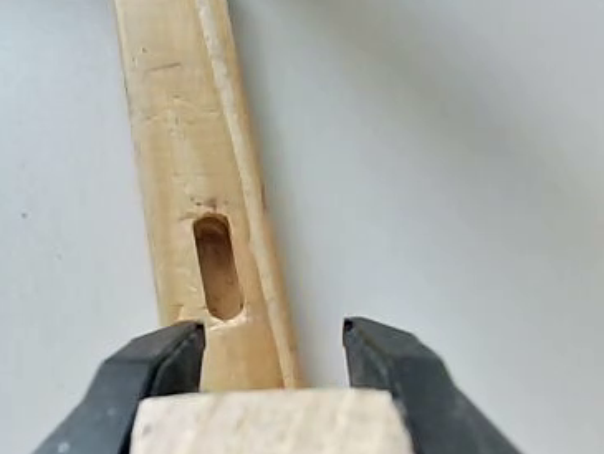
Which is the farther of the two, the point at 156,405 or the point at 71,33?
the point at 71,33

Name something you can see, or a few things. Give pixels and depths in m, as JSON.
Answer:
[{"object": "short wooden block", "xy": [270, 441], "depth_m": 0.056}]

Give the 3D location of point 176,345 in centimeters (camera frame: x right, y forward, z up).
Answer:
(-2.2, 8.5, -2.0)

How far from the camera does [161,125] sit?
0.149 meters

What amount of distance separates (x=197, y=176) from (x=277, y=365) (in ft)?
0.189

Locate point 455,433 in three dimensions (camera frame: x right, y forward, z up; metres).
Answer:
(0.019, 0.060, -0.026)

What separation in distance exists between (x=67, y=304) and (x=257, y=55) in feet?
0.333

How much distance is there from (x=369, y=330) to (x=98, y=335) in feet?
0.262

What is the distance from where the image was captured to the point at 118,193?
0.151 meters

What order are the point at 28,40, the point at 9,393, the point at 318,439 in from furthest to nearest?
the point at 28,40
the point at 9,393
the point at 318,439

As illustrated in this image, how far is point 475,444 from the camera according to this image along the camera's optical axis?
2.32 inches

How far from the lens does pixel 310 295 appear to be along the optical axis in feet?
0.479

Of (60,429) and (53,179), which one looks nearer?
(60,429)

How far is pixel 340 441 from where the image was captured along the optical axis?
57 millimetres

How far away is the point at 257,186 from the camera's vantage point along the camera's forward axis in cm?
14.7

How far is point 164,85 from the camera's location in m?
0.154

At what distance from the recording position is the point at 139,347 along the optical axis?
0.082m
